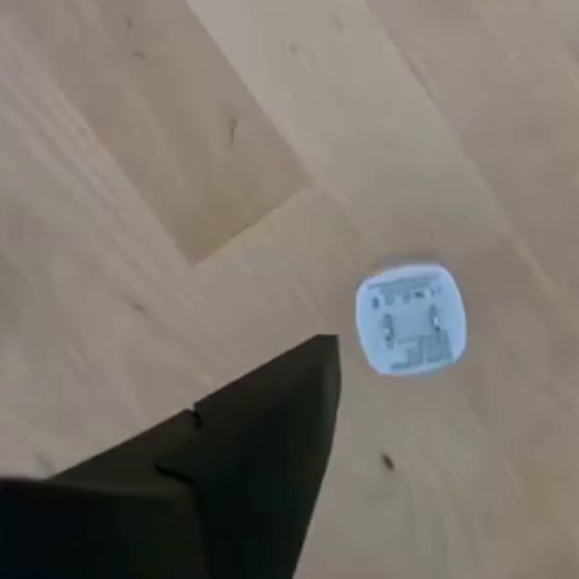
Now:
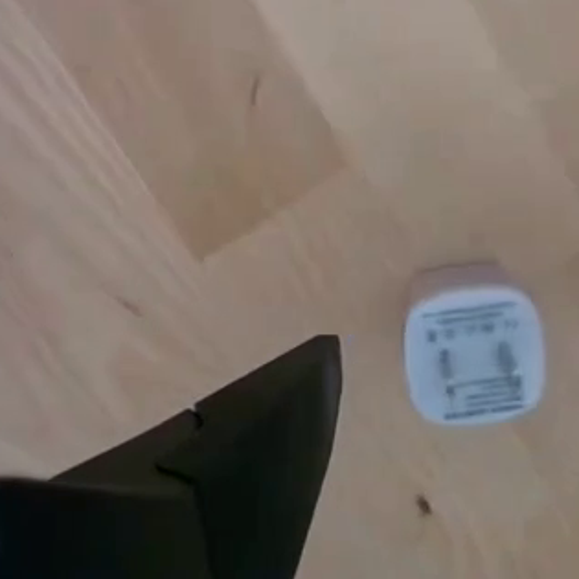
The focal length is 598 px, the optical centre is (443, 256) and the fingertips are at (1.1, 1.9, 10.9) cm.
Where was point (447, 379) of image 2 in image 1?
[390, 337]
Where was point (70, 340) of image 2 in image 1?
[90, 339]
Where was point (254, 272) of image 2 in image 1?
[238, 273]
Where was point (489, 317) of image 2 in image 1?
[420, 285]
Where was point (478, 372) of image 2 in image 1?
[415, 330]
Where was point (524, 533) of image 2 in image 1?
[472, 479]
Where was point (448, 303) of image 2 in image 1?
[388, 277]
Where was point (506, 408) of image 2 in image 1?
[439, 358]
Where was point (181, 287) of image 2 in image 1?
[179, 289]
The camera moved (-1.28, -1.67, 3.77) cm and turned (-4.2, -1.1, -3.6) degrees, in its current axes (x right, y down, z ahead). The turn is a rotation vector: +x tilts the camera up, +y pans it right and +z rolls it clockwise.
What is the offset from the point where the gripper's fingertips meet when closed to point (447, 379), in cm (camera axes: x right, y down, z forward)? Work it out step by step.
In image 1: (390, 337)
Lens distortion: small
Corrected for the turn = (390, 337) rotated by (4.2, 1.1, 3.6) degrees = (398, 290)
Shift in y = 290 - 379 = -89 px
Pixels from centre = 290 - 256 = 34 px
Depth = (focal length × move down - pixels from centre × move ahead) / shift = (598 × (-1.67) - 34 × 3.77) / (-89) = (-998.66 - 128.18) / (-89) = -1126.84 / (-89) = 12.7 cm
Right of the camera = (x - centre x) × depth / focal length = (447 - 443) × 12.7 / 598 = 0.1 cm
Down from the camera = (y - centre y) × depth / focal length = (379 - 256) × 12.7 / 598 = 2.6 cm
From the fingertips = (right, down, depth) - fingertips = (0.1, 2.6, 12.7) - (1.1, 1.9, 10.9) = (-1.0, 0.7, 1.8) cm
Would closing now pinch that exact spot? maybe
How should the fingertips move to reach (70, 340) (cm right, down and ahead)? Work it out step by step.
In image 1: (90, 339)
Lens distortion: small
Corrected for the turn = (90, 339) rotated by (4.2, 1.1, 3.6) degrees = (104, 273)
Shift in y = 273 - 340 = -67 px
Pixels from centre = 273 - 256 = 17 px
Depth = (focal length × move down - pixels from centre × move ahead) / shift = (598 × (-1.67) - 17 × 3.77) / (-67) = (-998.66 - 64.09) / (-67) = -1062.75 / (-67) = 15.9 cm
Right of the camera ≈ -10.1 cm
Down from the camera ≈ 2.3 cm
From the fingertips = (right, down, depth) - fingertips = (-10.1, 2.3, 15.9) - (1.1, 1.9, 10.9) = (-11.2, 0.4, 5.0) cm
Would closing now pinch that exact spot? no
